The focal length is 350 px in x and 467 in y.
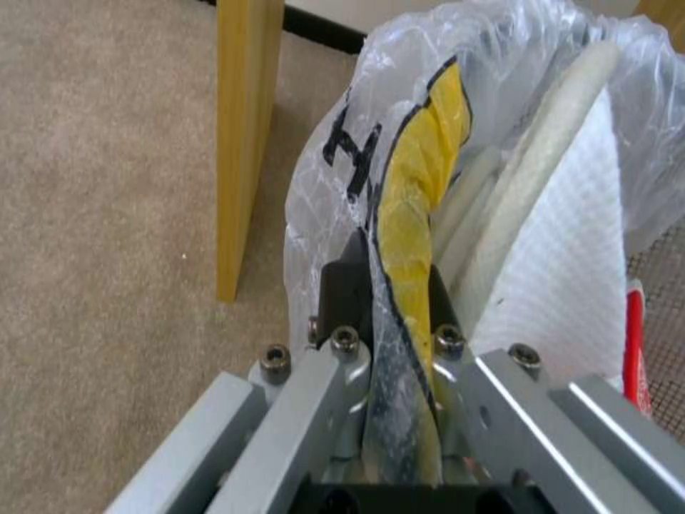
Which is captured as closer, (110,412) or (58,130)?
(110,412)

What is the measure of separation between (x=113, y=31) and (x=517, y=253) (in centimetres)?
88.8

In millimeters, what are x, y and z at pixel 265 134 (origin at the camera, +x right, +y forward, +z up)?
(-137, 620, 162)

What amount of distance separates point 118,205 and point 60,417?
0.800 ft

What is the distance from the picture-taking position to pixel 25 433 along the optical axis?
35.4 centimetres

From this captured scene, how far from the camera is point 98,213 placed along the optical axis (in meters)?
0.505

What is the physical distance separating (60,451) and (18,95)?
486mm

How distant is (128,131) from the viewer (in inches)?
23.66

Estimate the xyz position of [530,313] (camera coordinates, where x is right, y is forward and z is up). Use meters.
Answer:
(0.079, 0.147, -0.018)

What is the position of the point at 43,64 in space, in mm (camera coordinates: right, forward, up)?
(-546, 629, 261)

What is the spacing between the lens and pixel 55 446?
355 millimetres

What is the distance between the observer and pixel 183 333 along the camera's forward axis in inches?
17.69

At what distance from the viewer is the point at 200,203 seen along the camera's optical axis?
1.850 ft

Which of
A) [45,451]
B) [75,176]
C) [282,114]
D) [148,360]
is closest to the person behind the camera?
[45,451]

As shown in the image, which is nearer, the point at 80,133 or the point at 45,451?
the point at 45,451

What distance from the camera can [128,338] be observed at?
1.405 feet

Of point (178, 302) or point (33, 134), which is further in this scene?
point (33, 134)

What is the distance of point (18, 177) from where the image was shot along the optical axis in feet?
1.639

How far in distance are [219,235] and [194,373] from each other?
0.433 ft

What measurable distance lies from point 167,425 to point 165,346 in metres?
0.076

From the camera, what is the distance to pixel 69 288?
0.439 metres

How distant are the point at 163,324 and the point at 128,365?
53 mm

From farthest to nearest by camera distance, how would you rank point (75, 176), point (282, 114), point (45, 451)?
point (282, 114) → point (75, 176) → point (45, 451)
